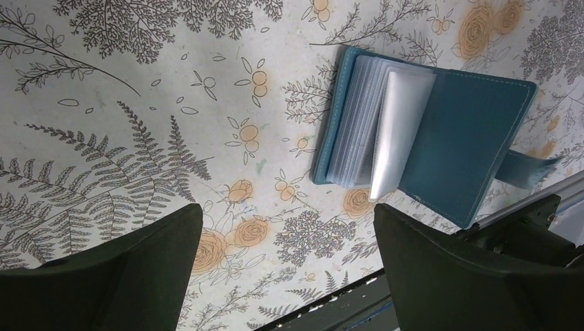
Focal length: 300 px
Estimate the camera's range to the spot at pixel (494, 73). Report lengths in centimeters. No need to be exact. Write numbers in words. Twenty-eight centimetres.
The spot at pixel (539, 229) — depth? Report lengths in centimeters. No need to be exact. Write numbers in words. Thirty-nine centimetres.
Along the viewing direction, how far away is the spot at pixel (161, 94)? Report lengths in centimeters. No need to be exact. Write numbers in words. Seventeen centimetres.
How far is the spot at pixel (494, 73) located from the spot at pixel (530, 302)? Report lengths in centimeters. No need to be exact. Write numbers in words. Thirty centimetres.
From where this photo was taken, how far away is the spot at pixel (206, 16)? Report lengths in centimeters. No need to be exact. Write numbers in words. Sixteen centimetres.
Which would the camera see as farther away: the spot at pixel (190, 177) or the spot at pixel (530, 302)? The spot at pixel (190, 177).
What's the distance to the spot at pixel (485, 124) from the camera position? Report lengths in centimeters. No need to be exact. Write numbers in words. Twenty centimetres.
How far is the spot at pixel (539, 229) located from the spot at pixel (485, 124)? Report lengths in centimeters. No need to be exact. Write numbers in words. Thirty centimetres.
